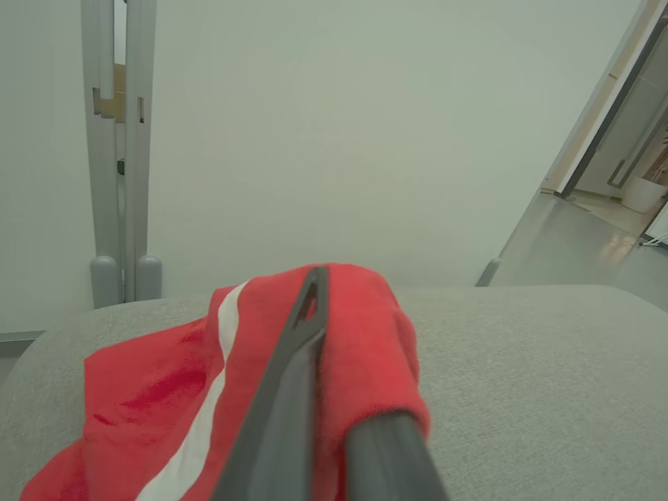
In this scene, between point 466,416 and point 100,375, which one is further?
point 466,416

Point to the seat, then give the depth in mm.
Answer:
(568, 390), 348 mm

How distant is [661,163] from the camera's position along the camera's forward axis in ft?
11.007

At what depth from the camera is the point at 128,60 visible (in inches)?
16.33

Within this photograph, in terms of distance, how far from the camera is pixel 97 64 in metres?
0.405

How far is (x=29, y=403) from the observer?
21.9cm

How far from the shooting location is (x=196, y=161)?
1.677 feet

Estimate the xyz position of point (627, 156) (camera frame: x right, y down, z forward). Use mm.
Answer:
(2864, -914, 3361)

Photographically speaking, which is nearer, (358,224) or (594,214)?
(358,224)

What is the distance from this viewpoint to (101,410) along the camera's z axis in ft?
0.595

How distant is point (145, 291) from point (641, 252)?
307.3 cm

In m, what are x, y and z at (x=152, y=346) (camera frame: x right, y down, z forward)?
(-0.122, 0.065, 0.223)

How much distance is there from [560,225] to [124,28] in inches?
110.66

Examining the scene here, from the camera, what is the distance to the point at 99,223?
0.500m

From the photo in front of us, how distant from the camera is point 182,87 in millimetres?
452

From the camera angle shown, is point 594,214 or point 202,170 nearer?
point 202,170

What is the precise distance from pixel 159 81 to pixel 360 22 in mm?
301

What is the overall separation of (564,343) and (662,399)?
107 millimetres
